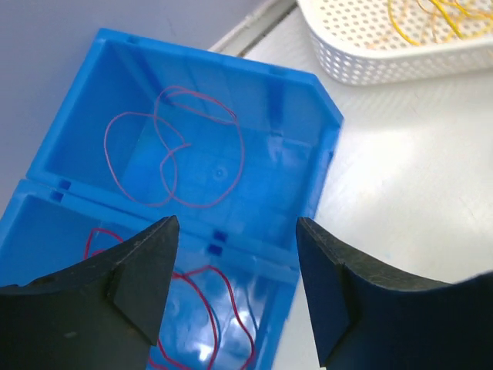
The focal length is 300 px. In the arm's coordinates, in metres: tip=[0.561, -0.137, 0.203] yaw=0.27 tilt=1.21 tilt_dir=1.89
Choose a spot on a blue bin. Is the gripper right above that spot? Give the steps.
Blue bin: at (290, 119)
Going straight down, the gripper lands at: (253, 241)
Error right in the image ≈ 0.033 m
Error up in the image ≈ 0.129 m
Image right, in the arm's axes = (cos(yaw), sin(yaw)) = (cos(0.27), sin(0.27)) = (0.964, 0.267)
Image up, in the arm's axes = (-sin(yaw), cos(yaw)) = (-0.267, 0.964)
Move = error right * image right + error up * image up = 0.033 * (0.964, 0.267) + 0.129 * (-0.267, 0.964) = (-0.003, 0.133) m
Target = tip + move = (0.561, -0.137) + (-0.003, 0.133) = (0.558, -0.004) m
Distance to move = sqrt((-0.003)^2 + 0.133^2) = 0.133 m
Lined up (within 0.02 m)? 0.133 >= 0.02, so no
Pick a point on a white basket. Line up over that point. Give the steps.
White basket: at (350, 30)
Going straight down, the gripper lands at: (253, 241)
Error right in the image ≈ 0.115 m
Error up in the image ≈ 0.272 m
Image right, in the arm's axes = (cos(yaw), sin(yaw)) = (cos(0.27), sin(0.27)) = (0.964, 0.267)
Image up, in the arm's axes = (-sin(yaw), cos(yaw)) = (-0.267, 0.964)
Move = error right * image right + error up * image up = 0.115 * (0.964, 0.267) + 0.272 * (-0.267, 0.964) = (0.038, 0.293) m
Target = tip + move = (0.561, -0.137) + (0.038, 0.293) = (0.599, 0.156) m
Distance to move = sqrt(0.038^2 + 0.293^2) = 0.295 m
Lined up already (within 0.02 m)? 0.295 >= 0.02, so no
